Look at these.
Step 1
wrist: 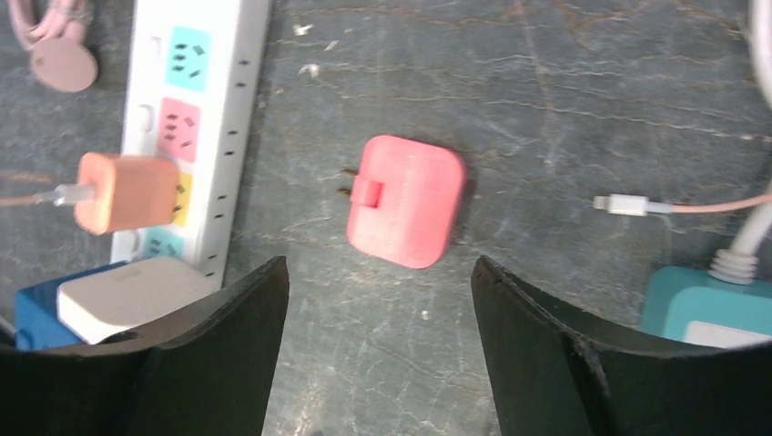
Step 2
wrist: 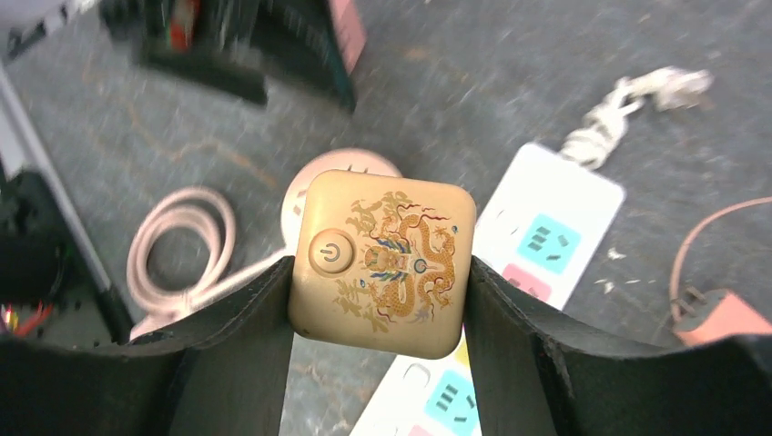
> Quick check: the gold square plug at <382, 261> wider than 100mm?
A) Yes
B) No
B
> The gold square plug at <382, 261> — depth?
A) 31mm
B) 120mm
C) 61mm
B
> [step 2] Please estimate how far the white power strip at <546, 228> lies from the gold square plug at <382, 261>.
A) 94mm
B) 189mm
B
